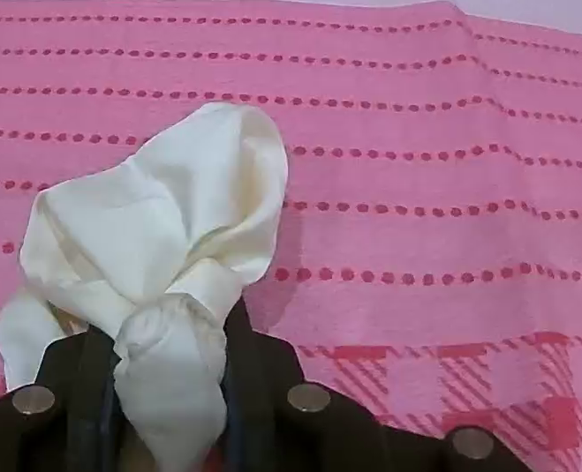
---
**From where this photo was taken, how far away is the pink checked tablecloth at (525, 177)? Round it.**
16 cm

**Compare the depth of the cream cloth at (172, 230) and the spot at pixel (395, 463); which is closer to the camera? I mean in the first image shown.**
the spot at pixel (395, 463)

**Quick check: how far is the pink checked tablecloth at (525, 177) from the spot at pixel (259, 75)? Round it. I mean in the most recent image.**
9 cm

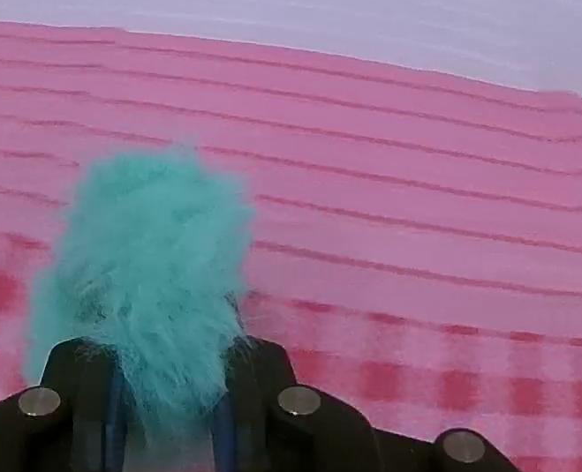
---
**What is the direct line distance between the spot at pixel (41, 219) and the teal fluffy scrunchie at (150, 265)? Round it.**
11 cm

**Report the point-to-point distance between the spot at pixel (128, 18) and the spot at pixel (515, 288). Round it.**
23 cm

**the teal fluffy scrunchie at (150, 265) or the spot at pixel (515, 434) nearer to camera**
the teal fluffy scrunchie at (150, 265)

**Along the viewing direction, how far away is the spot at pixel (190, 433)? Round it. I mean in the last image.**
9 cm

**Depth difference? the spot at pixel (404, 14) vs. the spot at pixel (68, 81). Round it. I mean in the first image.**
3 cm

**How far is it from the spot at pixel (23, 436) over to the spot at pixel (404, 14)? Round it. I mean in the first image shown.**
19 cm

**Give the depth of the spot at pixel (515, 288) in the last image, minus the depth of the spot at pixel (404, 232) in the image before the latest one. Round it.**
4 cm

